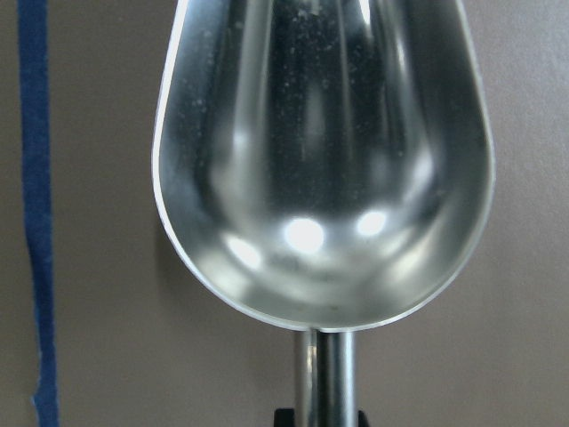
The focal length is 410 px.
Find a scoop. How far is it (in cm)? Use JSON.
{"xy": [323, 157], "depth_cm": 13.3}
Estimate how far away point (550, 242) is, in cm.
19.1
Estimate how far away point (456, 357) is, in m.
0.190
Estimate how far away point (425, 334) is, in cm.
18.6
